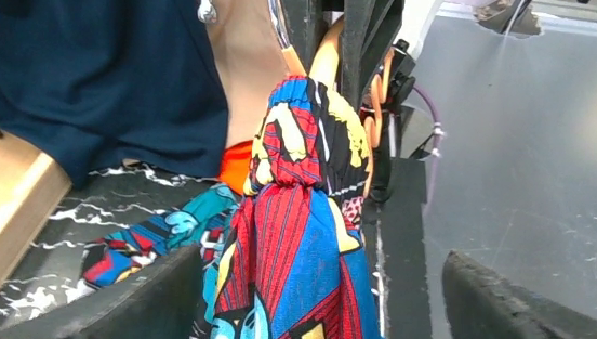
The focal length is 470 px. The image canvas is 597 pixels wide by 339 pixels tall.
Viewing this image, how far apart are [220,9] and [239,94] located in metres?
0.098

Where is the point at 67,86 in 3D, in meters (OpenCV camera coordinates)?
(-0.246, -0.088, 0.518)

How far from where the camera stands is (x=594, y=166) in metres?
0.629

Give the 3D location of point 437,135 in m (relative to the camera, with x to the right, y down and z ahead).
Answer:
(0.191, -0.045, 0.632)

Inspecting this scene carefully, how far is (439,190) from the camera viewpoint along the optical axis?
583 mm

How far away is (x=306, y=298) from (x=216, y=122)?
45.3 centimetres

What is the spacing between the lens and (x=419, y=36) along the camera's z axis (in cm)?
49.8

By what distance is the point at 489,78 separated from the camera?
0.705 metres

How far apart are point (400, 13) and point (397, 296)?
34.6 centimetres

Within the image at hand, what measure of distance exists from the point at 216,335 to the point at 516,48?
2.528 feet

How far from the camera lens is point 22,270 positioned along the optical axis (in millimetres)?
490

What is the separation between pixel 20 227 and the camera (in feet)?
1.584

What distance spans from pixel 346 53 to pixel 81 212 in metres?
0.438

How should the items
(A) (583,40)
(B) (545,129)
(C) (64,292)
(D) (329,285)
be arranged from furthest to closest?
(A) (583,40), (B) (545,129), (C) (64,292), (D) (329,285)

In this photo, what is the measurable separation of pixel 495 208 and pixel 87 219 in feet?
1.595

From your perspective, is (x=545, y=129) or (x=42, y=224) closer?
(x=42, y=224)

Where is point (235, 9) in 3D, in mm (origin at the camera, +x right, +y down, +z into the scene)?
(-68, -174, 525)

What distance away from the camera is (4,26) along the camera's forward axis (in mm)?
485

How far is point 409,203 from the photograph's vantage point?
0.566 m

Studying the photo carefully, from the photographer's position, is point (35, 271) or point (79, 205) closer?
point (35, 271)

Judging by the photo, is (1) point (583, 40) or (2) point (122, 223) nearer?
(2) point (122, 223)

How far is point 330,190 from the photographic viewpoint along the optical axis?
0.139 m

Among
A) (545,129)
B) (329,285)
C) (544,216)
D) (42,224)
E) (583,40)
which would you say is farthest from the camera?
(583,40)
